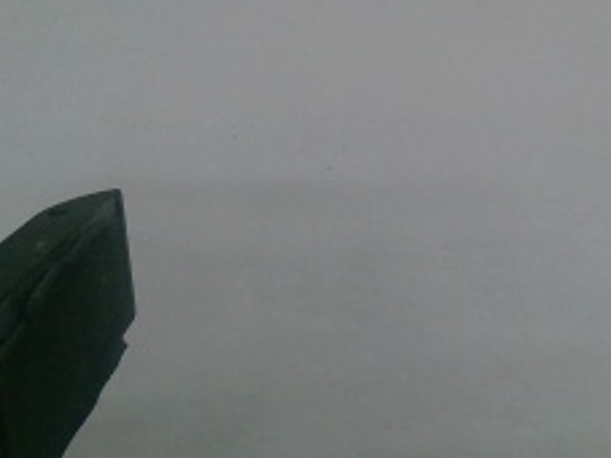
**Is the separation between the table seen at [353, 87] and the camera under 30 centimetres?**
yep

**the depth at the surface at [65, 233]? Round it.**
~8 centimetres

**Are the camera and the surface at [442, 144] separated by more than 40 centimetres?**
nope

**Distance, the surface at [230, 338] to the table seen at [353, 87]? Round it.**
~10 centimetres

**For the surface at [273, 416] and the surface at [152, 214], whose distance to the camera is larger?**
the surface at [152, 214]

